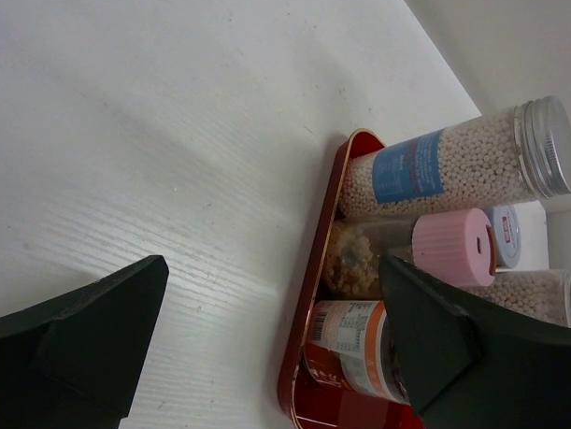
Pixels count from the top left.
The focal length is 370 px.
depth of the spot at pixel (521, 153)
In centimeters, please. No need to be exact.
roughly 20 cm
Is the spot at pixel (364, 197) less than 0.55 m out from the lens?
yes
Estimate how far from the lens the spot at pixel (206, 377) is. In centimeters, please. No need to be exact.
roughly 20 cm
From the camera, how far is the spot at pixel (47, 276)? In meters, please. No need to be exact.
roughly 0.16 m
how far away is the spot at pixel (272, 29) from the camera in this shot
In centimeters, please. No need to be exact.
roughly 28 cm
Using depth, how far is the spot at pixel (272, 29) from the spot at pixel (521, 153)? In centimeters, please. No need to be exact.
roughly 20 cm
